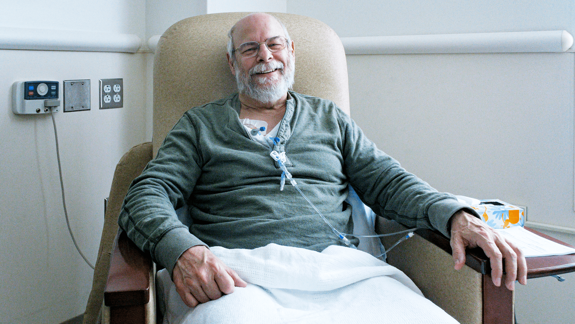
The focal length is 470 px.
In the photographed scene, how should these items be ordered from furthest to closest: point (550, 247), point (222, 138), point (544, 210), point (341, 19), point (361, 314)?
1. point (341, 19)
2. point (544, 210)
3. point (222, 138)
4. point (550, 247)
5. point (361, 314)

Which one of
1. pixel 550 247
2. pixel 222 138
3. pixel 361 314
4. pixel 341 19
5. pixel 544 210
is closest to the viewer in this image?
pixel 361 314

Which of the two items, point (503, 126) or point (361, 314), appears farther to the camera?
point (503, 126)

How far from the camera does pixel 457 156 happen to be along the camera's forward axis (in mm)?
1801

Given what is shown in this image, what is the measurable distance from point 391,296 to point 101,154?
4.21ft

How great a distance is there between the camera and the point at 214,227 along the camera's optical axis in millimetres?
1188

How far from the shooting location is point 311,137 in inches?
52.6

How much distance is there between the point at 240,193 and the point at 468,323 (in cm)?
62

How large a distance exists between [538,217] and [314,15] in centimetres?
123

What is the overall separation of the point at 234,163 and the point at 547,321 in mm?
1289

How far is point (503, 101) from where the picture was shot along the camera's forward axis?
1.69m

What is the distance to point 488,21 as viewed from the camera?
170 cm

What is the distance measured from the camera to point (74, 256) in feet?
5.64

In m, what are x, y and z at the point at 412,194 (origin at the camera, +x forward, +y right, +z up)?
(1.18, 0.32, -0.08)

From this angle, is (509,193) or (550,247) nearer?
(550,247)

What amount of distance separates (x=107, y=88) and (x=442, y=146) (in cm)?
132

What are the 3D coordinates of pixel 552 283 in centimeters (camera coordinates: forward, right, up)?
(165, 94, -43)

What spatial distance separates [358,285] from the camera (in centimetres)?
102

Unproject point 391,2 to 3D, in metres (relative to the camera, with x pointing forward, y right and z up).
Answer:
(1.90, 0.42, 0.65)

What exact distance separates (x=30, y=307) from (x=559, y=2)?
2.07 metres

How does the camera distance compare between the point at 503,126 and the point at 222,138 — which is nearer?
the point at 222,138

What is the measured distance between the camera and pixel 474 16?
1728 millimetres

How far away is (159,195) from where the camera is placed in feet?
3.64
